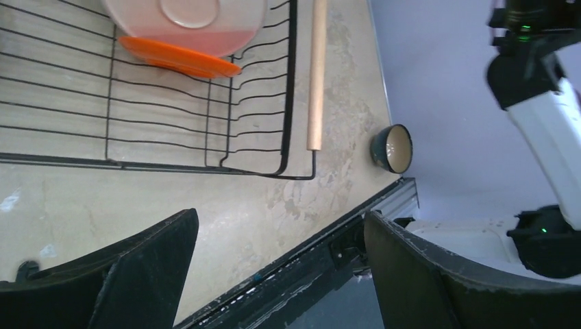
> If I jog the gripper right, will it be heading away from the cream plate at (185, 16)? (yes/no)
Yes
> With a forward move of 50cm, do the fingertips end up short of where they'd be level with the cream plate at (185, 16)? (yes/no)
No
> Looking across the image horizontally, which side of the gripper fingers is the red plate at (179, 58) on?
Left
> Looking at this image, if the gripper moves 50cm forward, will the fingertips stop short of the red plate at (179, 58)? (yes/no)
No
